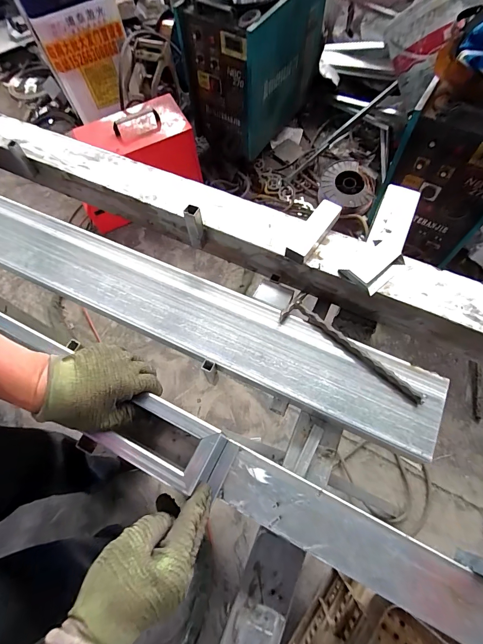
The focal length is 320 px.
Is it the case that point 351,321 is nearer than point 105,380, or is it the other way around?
point 105,380

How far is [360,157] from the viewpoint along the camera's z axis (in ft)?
5.177

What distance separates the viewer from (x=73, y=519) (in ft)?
3.781

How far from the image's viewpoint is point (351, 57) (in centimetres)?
158.9

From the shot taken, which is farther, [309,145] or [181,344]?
[309,145]

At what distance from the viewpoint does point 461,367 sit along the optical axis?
1188 millimetres

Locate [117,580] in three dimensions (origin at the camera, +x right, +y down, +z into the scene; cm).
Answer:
(-11.0, 22.9, 28.2)

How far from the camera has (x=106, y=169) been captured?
71.0 cm

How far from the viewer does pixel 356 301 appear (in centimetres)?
61.4

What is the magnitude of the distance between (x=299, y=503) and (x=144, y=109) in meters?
1.541

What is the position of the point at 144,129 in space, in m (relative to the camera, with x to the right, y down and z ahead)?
(-0.410, -0.813, 1.342)

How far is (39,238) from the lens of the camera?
2.282 ft

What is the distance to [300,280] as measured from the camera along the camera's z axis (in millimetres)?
644

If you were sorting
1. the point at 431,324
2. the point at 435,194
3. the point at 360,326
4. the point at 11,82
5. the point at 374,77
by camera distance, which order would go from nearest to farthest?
1. the point at 431,324
2. the point at 360,326
3. the point at 435,194
4. the point at 374,77
5. the point at 11,82

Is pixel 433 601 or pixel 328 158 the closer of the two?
pixel 433 601

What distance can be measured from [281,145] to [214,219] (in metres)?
1.330

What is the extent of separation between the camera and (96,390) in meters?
0.365

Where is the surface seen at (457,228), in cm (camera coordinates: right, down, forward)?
(76.0, -32.9, 111.7)

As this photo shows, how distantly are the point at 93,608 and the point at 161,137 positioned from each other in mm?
1473

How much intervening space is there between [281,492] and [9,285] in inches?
62.95

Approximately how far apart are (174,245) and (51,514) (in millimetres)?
1191

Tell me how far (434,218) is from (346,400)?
938 mm

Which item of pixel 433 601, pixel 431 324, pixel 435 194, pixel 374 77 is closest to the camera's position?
pixel 433 601
